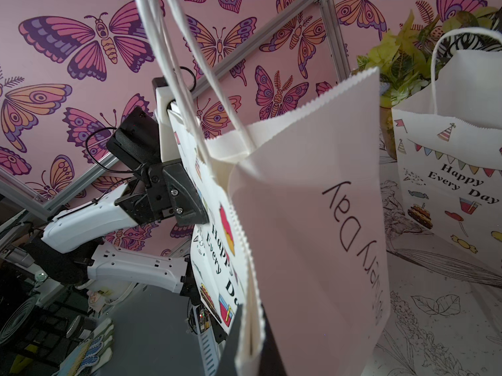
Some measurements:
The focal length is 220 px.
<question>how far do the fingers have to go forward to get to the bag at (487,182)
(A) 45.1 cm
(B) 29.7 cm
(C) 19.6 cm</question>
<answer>(C) 19.6 cm</answer>
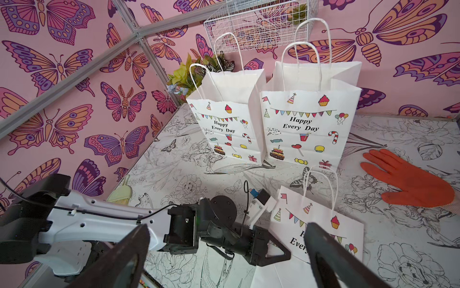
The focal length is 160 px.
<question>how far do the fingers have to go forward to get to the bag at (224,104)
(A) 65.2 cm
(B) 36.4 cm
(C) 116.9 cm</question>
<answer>(B) 36.4 cm</answer>
